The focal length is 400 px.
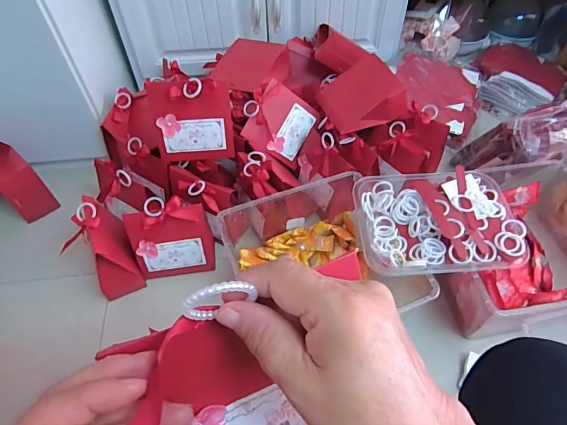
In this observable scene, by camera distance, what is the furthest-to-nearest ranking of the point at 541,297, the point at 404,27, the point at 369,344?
the point at 404,27
the point at 541,297
the point at 369,344

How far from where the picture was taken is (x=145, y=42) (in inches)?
43.93

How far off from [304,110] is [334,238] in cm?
32.5

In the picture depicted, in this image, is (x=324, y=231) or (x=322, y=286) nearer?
(x=322, y=286)

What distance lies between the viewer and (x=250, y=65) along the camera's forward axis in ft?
3.283

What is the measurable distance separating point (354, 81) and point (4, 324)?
968 millimetres

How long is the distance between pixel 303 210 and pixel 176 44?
60.6cm

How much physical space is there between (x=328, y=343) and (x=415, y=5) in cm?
130.6

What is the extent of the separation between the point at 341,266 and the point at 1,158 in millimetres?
964

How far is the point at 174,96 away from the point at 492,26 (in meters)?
1.188

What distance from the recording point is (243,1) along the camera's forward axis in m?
1.048

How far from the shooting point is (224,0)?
1045mm

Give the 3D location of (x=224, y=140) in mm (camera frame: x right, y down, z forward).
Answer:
(-121, -147, 833)

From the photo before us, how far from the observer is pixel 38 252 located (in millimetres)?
992

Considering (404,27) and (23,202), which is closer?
(23,202)

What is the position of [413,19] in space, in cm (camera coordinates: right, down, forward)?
(40.5, -59.8, 122.7)

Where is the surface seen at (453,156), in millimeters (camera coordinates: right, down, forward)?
(461, -153, 1067)

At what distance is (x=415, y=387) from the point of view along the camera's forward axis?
0.183 metres

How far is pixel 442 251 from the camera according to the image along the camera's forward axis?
0.640m

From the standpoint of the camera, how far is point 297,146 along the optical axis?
0.973m

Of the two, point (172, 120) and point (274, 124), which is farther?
point (274, 124)

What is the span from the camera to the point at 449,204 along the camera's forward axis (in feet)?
2.203

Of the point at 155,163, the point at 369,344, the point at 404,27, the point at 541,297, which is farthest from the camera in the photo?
the point at 404,27
